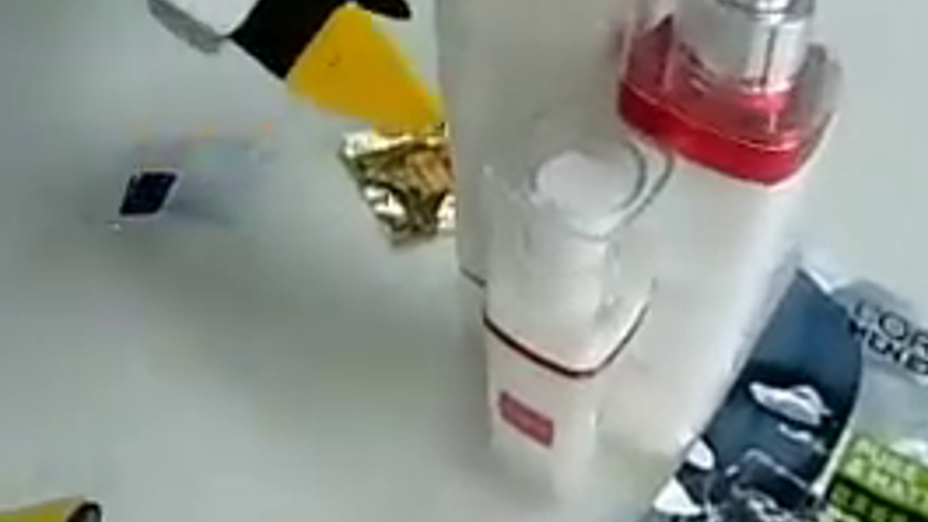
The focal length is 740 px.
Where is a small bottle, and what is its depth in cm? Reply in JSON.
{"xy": [565, 292], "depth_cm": 13.0}
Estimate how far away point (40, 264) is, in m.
0.254
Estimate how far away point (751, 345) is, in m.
0.239
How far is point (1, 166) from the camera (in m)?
0.293
